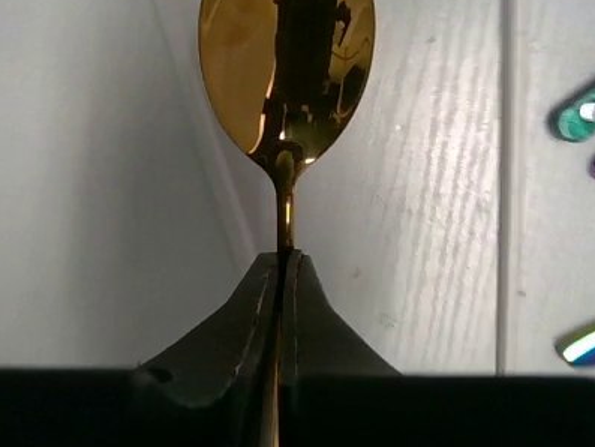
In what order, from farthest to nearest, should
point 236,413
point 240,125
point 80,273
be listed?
point 80,273, point 240,125, point 236,413

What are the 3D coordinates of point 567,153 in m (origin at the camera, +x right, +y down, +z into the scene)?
(0.086, -0.022, 0.185)

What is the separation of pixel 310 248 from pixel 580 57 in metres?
0.10

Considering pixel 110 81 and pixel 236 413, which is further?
pixel 110 81

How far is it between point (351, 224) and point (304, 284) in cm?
7.6

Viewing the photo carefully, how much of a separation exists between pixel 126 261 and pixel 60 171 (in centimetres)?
3.7

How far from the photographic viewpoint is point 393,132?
18.8cm

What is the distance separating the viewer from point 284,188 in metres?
0.14

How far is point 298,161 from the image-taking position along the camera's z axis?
0.13m

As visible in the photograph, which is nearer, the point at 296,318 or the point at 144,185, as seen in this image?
the point at 296,318

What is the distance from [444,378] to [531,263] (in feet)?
0.56

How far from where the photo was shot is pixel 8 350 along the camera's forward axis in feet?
0.69

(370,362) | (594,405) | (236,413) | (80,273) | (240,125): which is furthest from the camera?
(80,273)

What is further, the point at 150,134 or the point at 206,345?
the point at 150,134

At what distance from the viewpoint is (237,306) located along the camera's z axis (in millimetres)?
107

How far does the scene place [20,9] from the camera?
0.621 feet

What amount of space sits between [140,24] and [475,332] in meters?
0.15

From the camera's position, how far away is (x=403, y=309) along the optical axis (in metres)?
0.20

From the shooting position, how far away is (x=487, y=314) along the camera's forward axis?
0.642ft

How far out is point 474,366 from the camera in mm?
199

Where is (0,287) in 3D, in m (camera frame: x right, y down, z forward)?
(-0.103, 0.022, 0.206)

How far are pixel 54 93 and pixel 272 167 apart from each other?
100 mm

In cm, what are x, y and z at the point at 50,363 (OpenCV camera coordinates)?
(-8.7, 4.9, 21.0)
